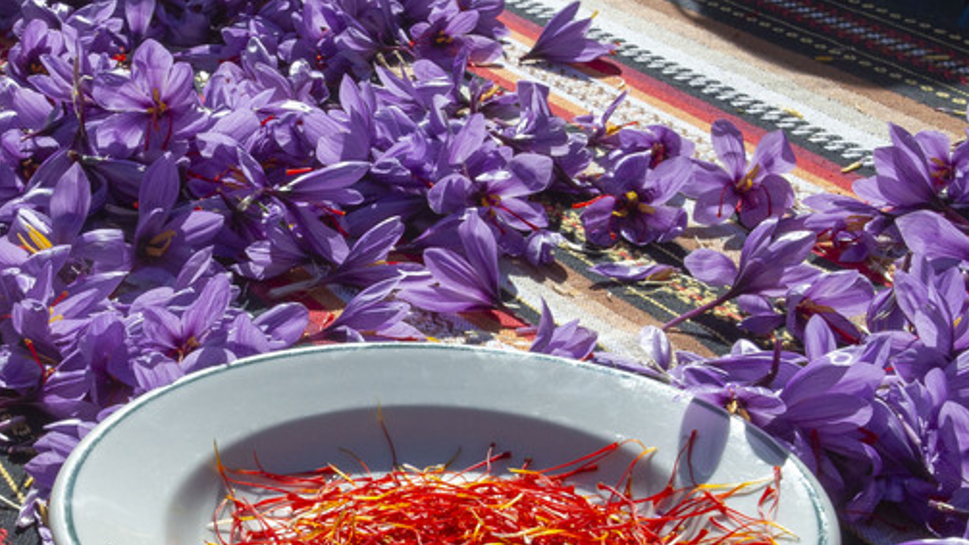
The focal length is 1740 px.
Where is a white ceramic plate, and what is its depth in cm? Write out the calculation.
Position in the image: (374, 434)
Edges: (49, 503), (833, 517)
Size in the image = √((833 - 49)² + (517 - 503)²) = 784 px
Actual size ≈ 22.5 cm
Distance = focal length · actual size / size in the image = 1740 · 22.5 / 784 = 49.9 cm
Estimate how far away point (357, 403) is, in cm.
52.7
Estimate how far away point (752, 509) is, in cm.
48.1
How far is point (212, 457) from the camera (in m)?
0.500
